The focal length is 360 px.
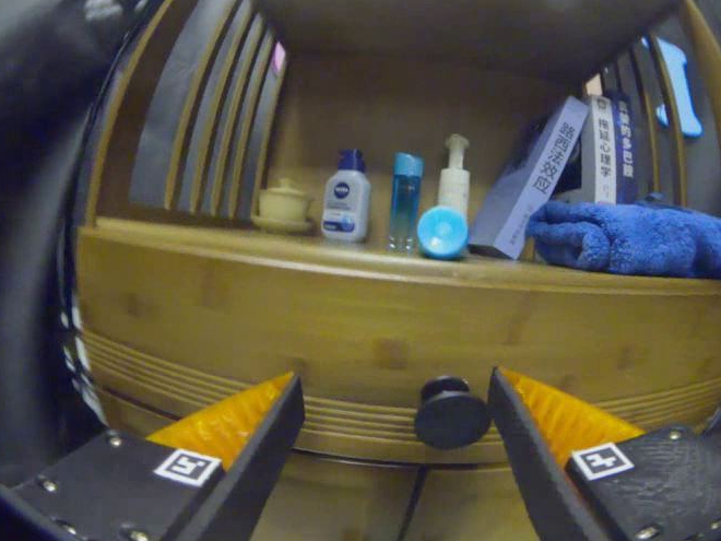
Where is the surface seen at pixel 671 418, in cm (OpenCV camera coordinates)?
(23.9, 14.6, 17.7)

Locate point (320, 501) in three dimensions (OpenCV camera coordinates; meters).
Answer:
(-0.034, 0.189, 0.202)

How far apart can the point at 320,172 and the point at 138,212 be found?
339 mm

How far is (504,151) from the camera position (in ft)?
1.715

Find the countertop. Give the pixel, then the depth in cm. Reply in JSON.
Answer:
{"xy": [215, 240], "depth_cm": 21.5}

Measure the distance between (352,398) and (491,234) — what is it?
29.1cm

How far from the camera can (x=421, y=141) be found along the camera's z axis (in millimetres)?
535

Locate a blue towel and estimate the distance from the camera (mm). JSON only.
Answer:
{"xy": [639, 236], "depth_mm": 188}

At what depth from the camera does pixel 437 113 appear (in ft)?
1.729

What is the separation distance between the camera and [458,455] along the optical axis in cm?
18.7

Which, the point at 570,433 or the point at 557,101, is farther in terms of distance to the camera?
the point at 557,101

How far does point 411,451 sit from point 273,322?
0.400 feet

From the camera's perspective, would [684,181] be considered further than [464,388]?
Yes

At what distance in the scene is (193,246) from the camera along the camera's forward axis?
0.211 metres

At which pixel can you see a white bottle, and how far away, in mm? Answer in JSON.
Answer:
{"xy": [346, 197], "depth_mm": 466}

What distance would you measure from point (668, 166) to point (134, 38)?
955mm

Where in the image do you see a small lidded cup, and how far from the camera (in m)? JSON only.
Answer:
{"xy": [284, 207], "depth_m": 0.464}

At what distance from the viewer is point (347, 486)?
0.201 metres

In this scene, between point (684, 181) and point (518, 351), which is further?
point (684, 181)

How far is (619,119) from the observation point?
0.338 metres

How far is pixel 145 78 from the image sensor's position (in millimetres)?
220

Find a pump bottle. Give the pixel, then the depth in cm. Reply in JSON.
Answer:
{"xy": [452, 181], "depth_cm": 48.2}

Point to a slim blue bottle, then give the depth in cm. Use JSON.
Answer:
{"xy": [405, 200], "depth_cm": 47.7}
